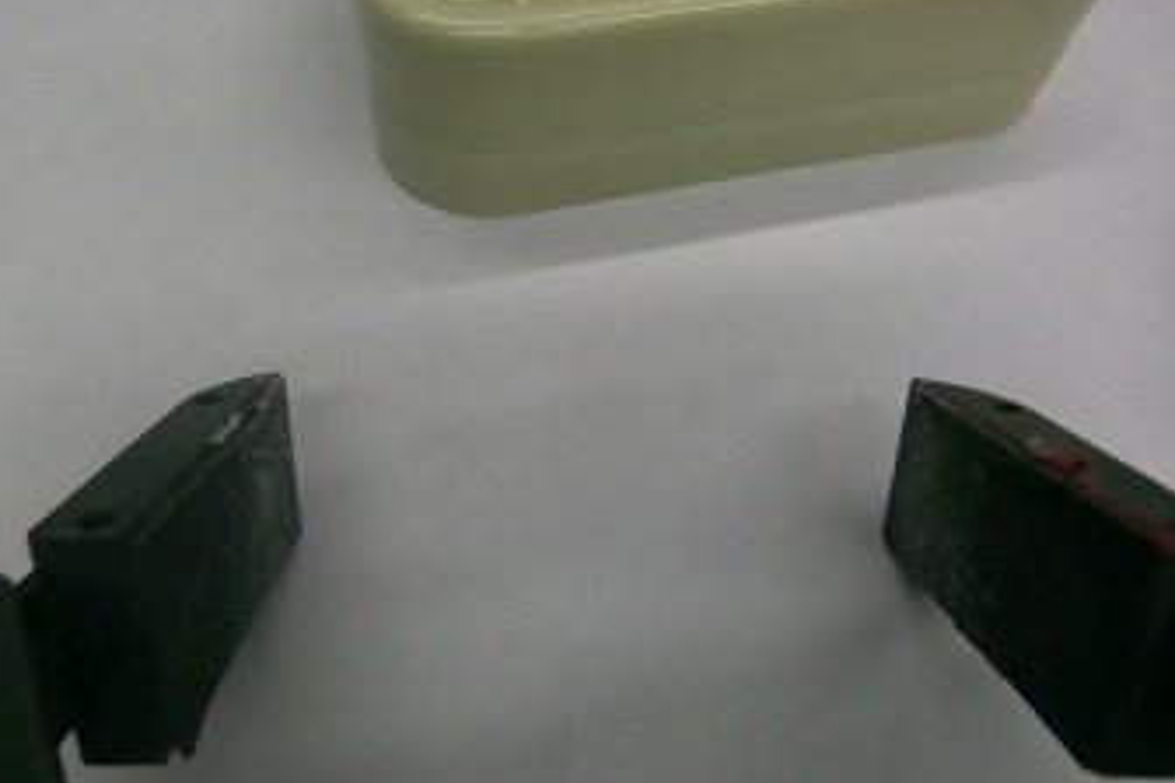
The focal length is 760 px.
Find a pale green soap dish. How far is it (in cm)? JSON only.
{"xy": [585, 78], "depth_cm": 10.7}
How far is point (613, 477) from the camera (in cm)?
10.3
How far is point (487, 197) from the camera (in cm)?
12.2
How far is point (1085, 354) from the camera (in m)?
0.112
